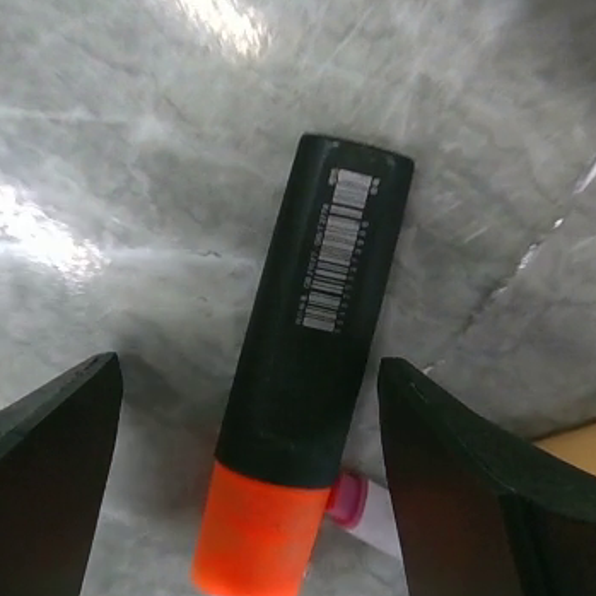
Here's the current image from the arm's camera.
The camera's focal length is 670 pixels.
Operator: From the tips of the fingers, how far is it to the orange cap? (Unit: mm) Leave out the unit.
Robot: 36
